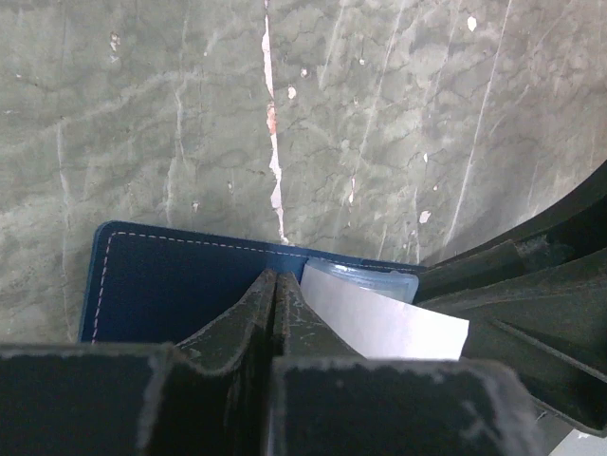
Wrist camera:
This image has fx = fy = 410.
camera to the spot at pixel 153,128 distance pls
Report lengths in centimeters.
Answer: 11.8 cm
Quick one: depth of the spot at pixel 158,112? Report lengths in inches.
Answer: 4.7 in
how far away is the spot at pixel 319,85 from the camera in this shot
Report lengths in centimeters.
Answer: 15.1 cm
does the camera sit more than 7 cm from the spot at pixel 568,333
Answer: yes
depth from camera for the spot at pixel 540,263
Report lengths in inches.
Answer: 6.7 in
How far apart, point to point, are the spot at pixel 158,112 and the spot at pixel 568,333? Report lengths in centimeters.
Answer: 15.9 cm
